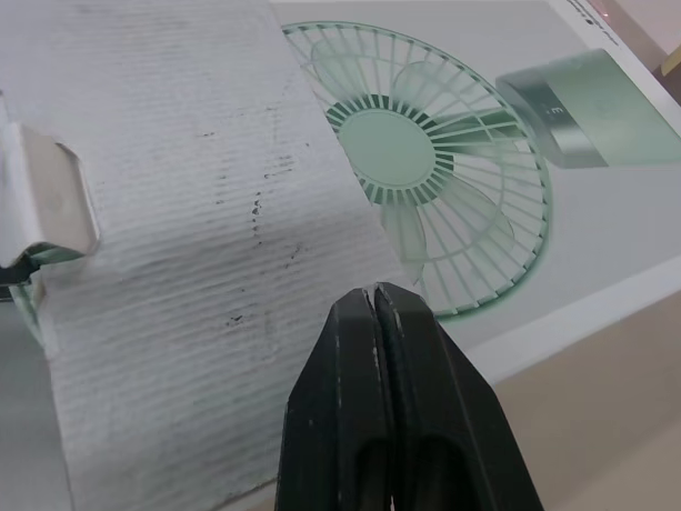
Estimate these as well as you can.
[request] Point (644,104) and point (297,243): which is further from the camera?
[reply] point (644,104)
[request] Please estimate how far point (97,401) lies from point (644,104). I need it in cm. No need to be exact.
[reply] 23
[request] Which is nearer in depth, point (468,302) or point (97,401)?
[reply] point (97,401)
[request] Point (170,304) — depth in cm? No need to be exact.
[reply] 9
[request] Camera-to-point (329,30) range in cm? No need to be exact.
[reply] 14
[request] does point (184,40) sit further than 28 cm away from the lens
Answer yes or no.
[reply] no
